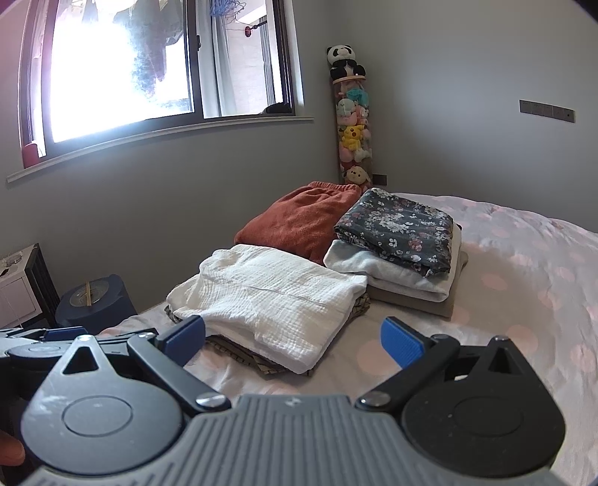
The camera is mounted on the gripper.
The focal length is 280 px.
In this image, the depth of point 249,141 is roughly 1.59 m.
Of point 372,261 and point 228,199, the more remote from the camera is point 228,199.
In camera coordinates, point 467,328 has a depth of 0.43 m.
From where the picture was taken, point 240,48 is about 2.51 m away.
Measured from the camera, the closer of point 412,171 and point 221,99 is point 412,171.
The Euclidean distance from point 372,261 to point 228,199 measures 1.24 m.
